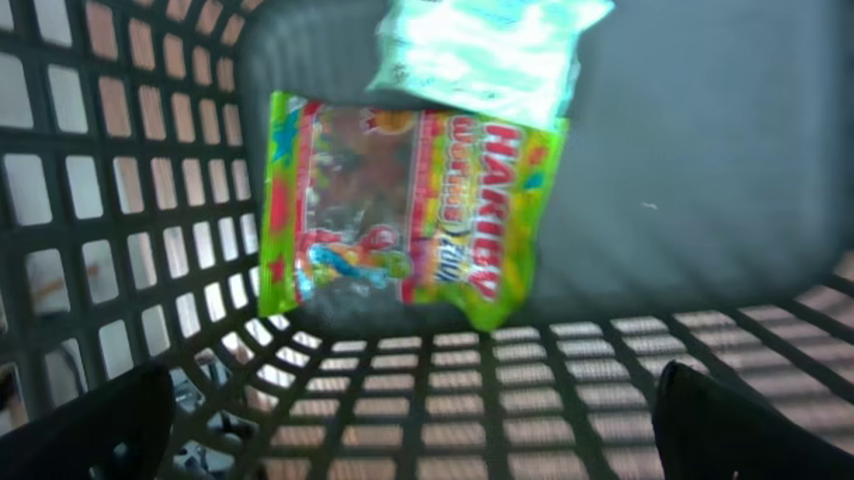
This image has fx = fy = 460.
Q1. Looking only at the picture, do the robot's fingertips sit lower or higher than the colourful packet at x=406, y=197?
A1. lower

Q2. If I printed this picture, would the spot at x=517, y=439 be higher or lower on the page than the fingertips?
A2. lower

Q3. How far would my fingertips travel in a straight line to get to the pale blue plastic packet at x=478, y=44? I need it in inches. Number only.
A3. 9

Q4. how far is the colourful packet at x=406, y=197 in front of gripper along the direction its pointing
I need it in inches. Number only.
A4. 8

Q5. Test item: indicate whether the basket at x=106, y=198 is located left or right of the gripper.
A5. left

